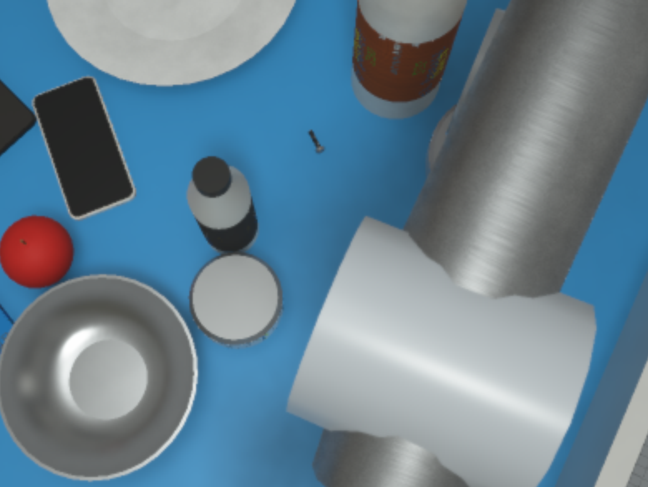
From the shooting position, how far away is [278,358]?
771 mm

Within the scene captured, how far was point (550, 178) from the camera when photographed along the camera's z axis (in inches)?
14.85

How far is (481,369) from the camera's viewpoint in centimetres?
35.7

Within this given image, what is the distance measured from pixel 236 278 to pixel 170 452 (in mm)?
168

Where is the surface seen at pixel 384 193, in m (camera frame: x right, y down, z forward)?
(0.058, -0.048, 0.812)

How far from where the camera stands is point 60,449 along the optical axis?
0.73 m

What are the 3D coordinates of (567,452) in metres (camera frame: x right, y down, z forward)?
(0.211, 0.183, 0.753)

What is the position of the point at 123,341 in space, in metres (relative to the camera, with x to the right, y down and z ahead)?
(-0.186, 0.091, 0.770)

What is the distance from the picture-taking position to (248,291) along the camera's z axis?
751 millimetres

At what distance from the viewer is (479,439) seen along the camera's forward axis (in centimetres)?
35.9

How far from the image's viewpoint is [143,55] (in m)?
0.83

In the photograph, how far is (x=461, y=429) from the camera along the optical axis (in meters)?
0.36

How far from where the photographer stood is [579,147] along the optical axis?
38.1 cm
